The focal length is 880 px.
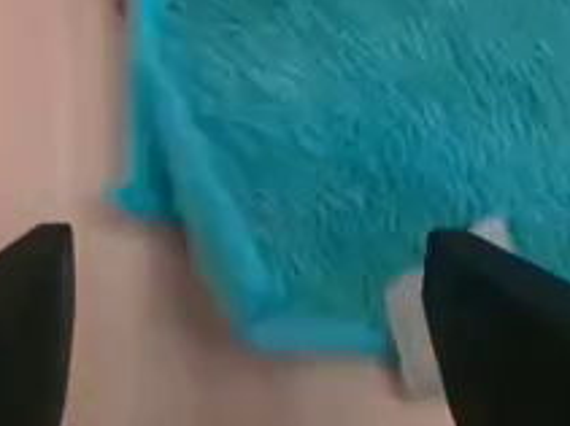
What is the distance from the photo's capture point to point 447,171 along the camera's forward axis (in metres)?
0.146

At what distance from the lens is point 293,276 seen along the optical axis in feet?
0.450

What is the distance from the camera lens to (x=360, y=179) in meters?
0.141

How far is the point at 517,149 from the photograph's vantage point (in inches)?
5.89

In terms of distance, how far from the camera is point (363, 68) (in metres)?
0.144

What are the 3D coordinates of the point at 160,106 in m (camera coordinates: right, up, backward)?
(-0.019, 0.016, -0.134)

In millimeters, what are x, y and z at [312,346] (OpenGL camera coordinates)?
(4, -20, -138)

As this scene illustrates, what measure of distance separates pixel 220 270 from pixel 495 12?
0.216 feet

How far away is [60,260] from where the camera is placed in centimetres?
9.0

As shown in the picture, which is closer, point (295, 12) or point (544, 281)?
point (544, 281)

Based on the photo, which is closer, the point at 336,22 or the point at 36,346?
the point at 36,346

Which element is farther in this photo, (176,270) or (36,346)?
(176,270)

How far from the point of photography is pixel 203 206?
0.133 meters

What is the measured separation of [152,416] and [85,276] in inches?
0.88

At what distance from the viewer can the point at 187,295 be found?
13.4cm

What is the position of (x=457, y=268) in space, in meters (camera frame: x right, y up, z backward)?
(0.018, -0.006, -0.099)

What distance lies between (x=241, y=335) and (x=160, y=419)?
0.017 metres

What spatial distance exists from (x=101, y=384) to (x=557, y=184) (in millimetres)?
80

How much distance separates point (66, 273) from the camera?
92 millimetres

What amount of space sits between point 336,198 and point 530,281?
0.053 meters

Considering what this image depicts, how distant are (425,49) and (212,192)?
4.4 cm
